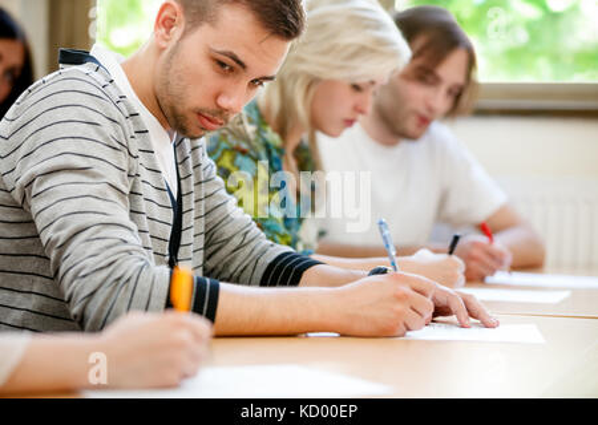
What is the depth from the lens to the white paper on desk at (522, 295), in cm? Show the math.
Edge pixels: (461, 291), (569, 295)
Actual size parallel to the image plane ≈ 22.6 cm
Size in the image = √((569 − 461)² + (295 − 291)²) = 108 px
Focal length ≈ 810 px
Depth = focal length × actual size / size in the image = 810 × 22.6 / 108 = 169.5 cm
